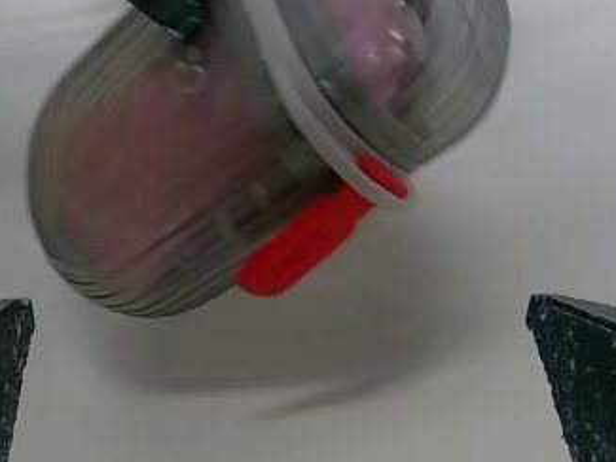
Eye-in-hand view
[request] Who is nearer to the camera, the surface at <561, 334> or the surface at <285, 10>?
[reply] The surface at <561, 334>
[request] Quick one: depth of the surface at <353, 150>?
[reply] 5.7 inches
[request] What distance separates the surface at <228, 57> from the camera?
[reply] 5.6 inches
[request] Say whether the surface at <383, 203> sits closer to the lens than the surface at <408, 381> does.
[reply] Yes
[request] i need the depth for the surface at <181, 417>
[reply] 6.5 inches
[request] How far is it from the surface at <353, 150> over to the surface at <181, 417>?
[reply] 2.8 inches
